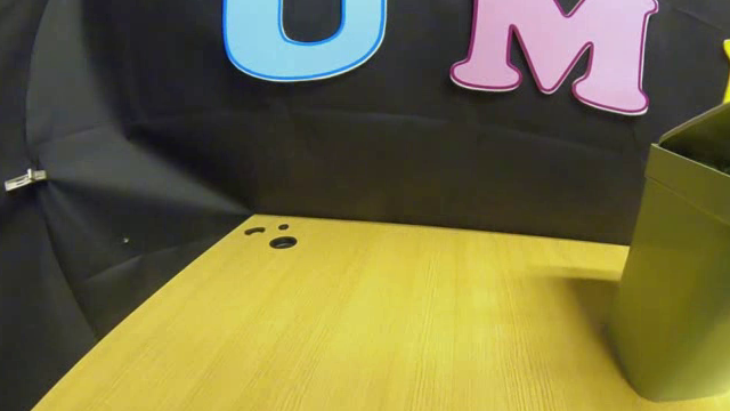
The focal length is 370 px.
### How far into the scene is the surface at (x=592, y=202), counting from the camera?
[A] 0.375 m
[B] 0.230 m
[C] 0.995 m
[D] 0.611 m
D

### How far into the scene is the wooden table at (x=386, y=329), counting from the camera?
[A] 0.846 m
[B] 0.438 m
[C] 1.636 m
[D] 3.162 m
B

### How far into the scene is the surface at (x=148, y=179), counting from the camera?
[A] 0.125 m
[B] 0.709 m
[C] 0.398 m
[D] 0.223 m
B

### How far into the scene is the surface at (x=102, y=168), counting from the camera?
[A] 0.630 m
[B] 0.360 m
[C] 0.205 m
A

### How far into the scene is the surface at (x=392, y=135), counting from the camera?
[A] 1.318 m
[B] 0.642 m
B

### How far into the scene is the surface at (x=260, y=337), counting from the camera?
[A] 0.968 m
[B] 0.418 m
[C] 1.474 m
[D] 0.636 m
B

